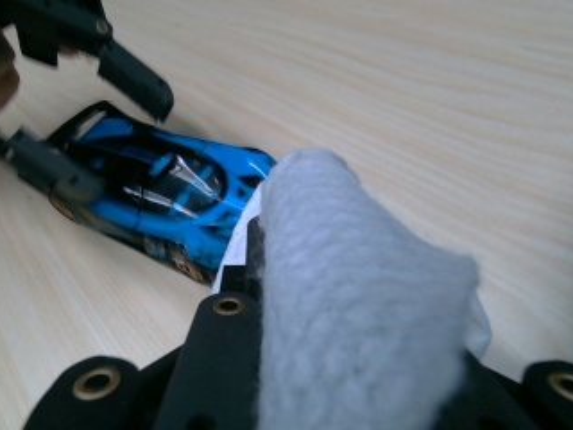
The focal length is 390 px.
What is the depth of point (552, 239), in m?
0.15
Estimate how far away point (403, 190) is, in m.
0.19
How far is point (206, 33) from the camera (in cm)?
33.2
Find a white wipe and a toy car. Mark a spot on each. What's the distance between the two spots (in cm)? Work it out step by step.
White wipe: pixel (369, 300), depth ≈ 6.8 cm
Toy car: pixel (181, 181), depth ≈ 18.7 cm
Offset across the image ≈ 6.3 cm
Depth offset = 18.7 - 6.8 = 11.9 cm
Total distance = √(offset across the image² + depth offset²) = √(6.3² + 11.9²) = 13.5 cm
